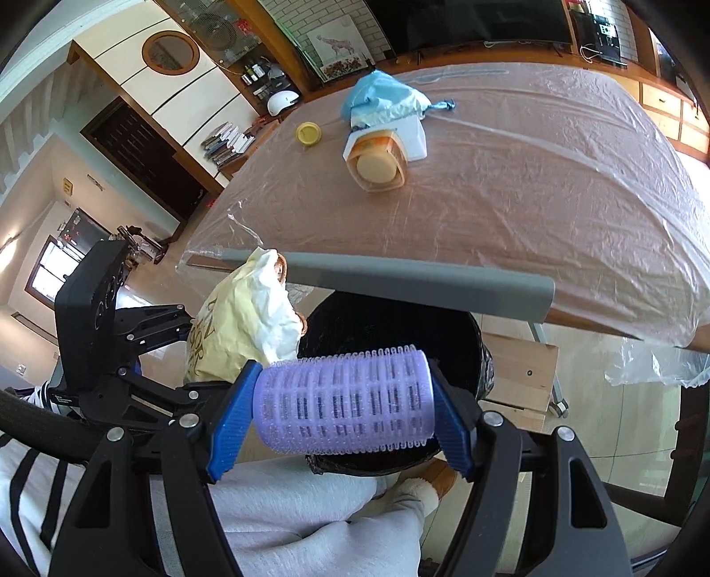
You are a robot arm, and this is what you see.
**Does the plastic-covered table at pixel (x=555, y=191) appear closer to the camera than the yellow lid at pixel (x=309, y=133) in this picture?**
Yep.

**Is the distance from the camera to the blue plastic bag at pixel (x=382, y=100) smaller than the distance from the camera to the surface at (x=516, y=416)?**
Yep.

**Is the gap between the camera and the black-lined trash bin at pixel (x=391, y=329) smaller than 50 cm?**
Yep.

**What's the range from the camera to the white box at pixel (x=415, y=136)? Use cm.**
21 cm.

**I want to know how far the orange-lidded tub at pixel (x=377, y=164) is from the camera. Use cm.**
20 cm.

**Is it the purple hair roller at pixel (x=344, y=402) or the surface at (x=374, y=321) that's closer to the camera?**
The purple hair roller at pixel (x=344, y=402).

